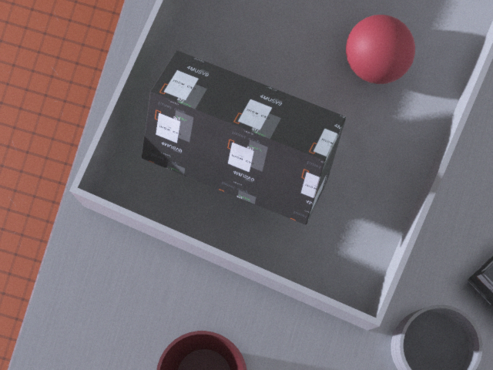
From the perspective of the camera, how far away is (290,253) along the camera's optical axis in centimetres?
136.7

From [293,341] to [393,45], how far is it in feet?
0.98

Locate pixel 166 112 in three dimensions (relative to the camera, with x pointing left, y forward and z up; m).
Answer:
(0.071, 1.245, 0.064)

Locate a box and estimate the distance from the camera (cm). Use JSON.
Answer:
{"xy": [241, 136], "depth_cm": 123.0}

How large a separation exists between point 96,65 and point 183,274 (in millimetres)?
716

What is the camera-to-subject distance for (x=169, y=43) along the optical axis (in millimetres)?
1394

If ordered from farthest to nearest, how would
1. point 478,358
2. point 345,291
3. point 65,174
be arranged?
1. point 65,174
2. point 345,291
3. point 478,358

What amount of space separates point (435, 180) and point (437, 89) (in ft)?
0.52

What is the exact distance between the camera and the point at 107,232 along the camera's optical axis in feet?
4.50

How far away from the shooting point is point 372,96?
1387mm

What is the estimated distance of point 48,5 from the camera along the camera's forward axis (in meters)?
2.03

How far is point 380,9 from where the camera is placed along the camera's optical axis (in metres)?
1.40

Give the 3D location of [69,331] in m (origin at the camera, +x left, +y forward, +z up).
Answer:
(0.170, 1.359, -0.141)

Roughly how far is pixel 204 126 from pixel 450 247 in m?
0.29

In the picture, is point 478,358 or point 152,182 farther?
point 152,182

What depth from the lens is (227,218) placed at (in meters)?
1.37

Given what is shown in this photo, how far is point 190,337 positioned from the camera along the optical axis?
1.28m
